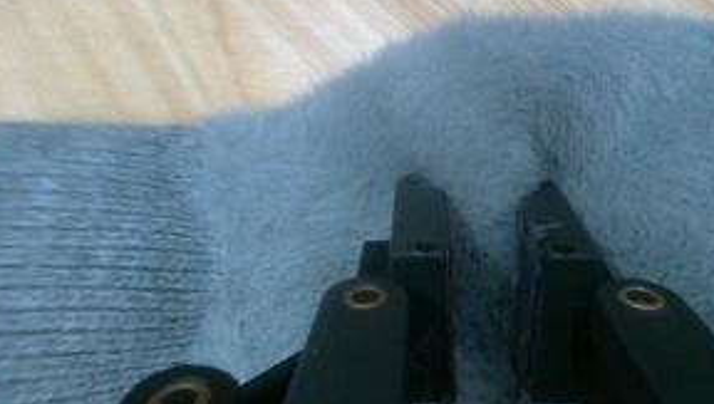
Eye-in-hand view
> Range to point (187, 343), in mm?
Approximately 107 mm.
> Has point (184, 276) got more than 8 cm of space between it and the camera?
Yes.
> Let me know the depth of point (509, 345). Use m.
Approximately 0.094 m.
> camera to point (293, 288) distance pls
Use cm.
Approximately 10.7 cm.
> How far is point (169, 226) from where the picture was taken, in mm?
Approximately 117 mm.
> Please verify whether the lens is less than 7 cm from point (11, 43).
No.
